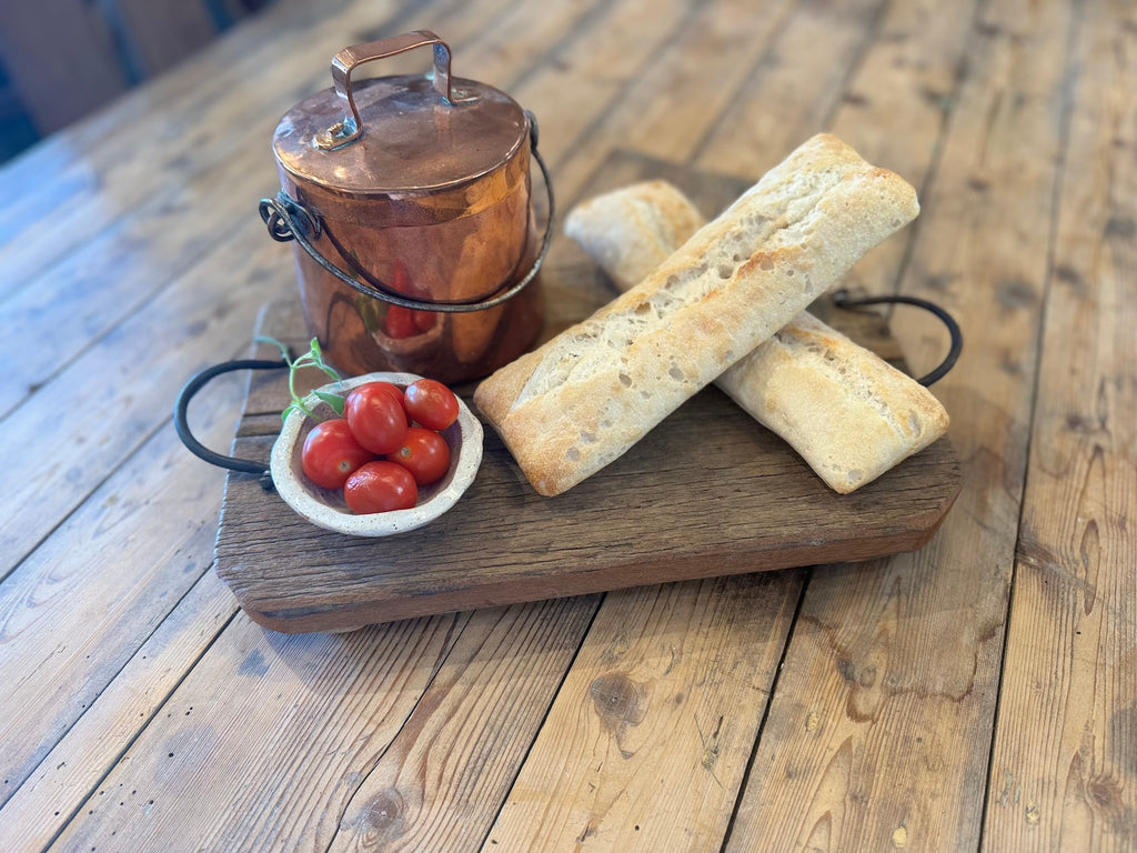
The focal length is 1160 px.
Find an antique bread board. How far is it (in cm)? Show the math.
Pixel: (590, 525)
Edge pixels: (221, 537), (954, 452)
Span in the image = sqrt((954 - 221)^2 + (537 - 452)^2) = 738 px
Actual span: about 36.7 cm
Distance from the camera = focal length * actual span / span in the image = 1160 * 36.7 / 738 = 57.7 cm
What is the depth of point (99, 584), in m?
0.620
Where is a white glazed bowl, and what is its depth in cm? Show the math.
Pixel: (333, 499)
Edge pixels: (274, 478), (481, 462)
Span in the image = sqrt((481 - 274)^2 + (478 - 462)^2) = 208 px
Actual span: about 10.1 cm
Distance from the camera = focal length * actual span / span in the image = 1160 * 10.1 / 208 = 56.3 cm
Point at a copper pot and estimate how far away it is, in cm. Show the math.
Pixel: (411, 219)
Edge pixels: (366, 44), (452, 382)
Span in the image = sqrt((452 - 366)^2 + (382 - 44)^2) = 349 px
Actual span: about 17.7 cm
Distance from the camera = focal length * actual span / span in the image = 1160 * 17.7 / 349 = 58.8 cm
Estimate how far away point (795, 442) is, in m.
0.593
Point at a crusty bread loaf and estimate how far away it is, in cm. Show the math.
Pixel: (693, 315)
Edge pixels: (512, 452), (891, 172)
Span in the image = sqrt((891 - 512)^2 + (452 - 172)^2) = 471 px
Actual span: about 23.9 cm
Distance from the camera = focal length * actual span / span in the image = 1160 * 23.9 / 471 = 58.9 cm
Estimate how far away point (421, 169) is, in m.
0.562
